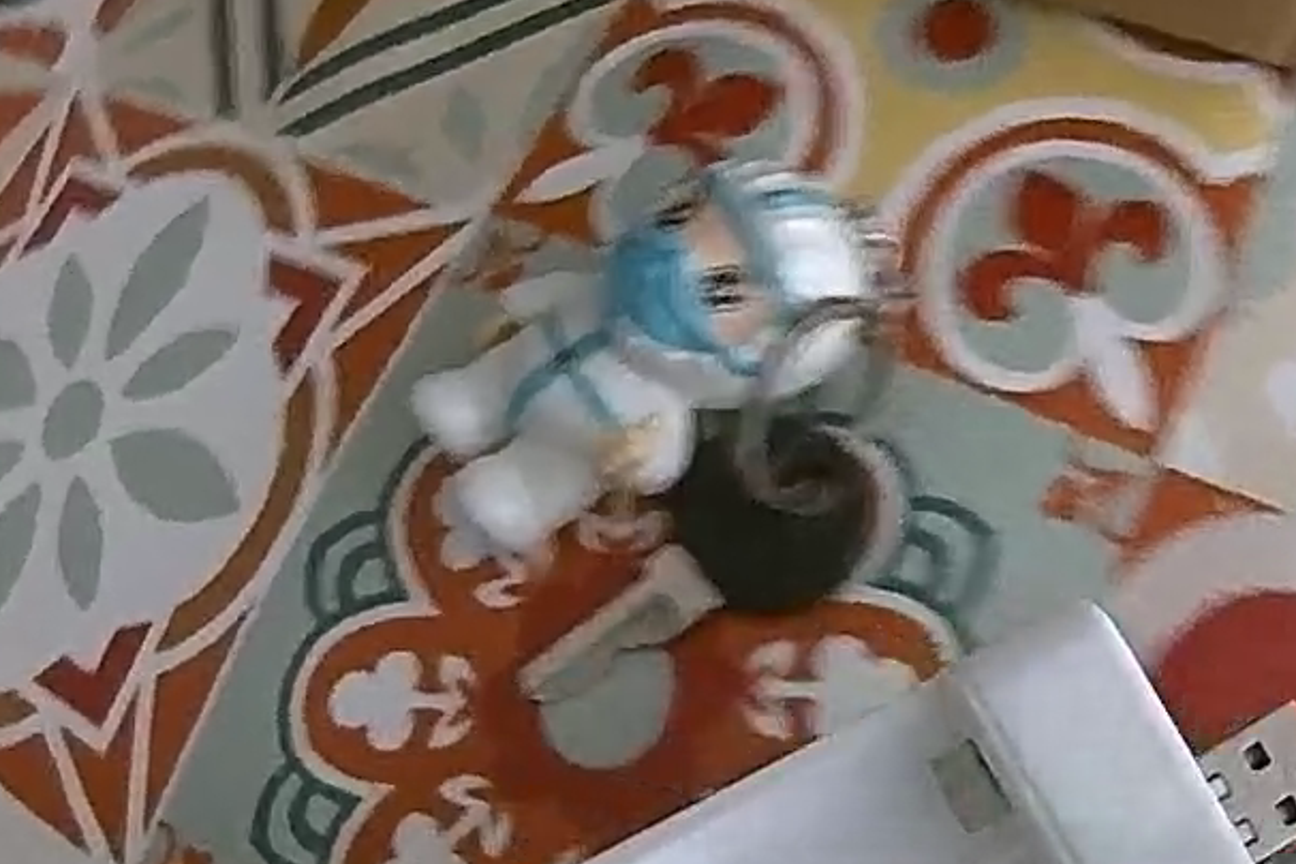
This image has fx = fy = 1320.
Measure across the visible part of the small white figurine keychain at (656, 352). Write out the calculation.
Actual span ≈ 5.5 cm
Edge pixels: (414, 395), (890, 312)
Span in the image = sqrt((890 - 414)^2 + (395 - 312)^2) = 483 px
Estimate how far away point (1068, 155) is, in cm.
16.3
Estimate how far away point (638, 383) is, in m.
0.139
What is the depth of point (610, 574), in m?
0.150
